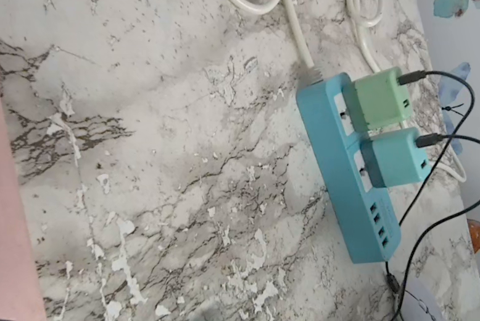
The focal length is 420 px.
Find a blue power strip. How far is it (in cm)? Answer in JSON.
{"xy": [364, 212], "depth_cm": 36.1}
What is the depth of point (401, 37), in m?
0.581
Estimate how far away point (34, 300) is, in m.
0.162
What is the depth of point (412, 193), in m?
0.512
